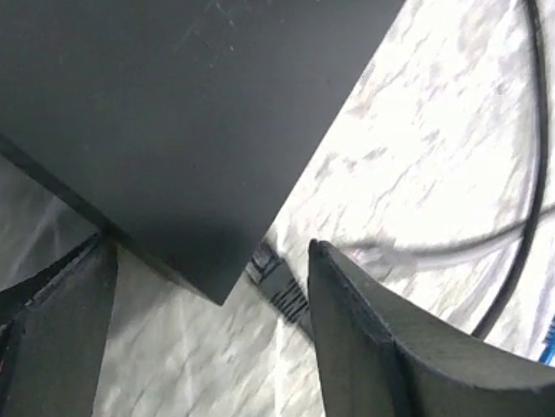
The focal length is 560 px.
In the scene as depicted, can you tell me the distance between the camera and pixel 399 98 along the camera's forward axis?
235 millimetres

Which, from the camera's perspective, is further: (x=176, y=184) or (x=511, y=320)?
(x=511, y=320)

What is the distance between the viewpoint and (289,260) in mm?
204

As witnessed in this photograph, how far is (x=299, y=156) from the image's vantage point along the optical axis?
15.8 cm

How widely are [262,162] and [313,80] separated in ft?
0.096

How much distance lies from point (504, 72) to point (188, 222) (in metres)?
0.222

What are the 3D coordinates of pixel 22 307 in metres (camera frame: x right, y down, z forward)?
(-0.043, 0.017, 0.092)

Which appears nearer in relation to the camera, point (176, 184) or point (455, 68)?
point (176, 184)

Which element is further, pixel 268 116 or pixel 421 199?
pixel 421 199

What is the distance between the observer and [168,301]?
17.0 centimetres

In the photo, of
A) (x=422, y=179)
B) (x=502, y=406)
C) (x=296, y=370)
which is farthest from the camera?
(x=422, y=179)

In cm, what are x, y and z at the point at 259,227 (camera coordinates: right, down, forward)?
(-0.5, 0.5, 15.2)

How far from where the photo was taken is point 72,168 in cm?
11.3

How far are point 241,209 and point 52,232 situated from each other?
4.9 cm

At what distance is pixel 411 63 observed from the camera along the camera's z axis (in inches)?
9.31

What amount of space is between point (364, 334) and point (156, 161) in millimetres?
63

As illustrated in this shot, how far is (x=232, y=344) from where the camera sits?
191mm

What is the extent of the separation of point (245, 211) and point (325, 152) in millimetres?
70

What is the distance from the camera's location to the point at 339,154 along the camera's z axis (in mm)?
214

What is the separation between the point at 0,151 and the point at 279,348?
0.408 ft

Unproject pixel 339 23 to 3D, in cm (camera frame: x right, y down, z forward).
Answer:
(1.8, -5.4, 16.2)

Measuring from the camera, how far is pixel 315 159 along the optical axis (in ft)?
0.673

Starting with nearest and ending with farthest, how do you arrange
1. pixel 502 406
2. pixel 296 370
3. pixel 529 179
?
pixel 502 406 → pixel 296 370 → pixel 529 179
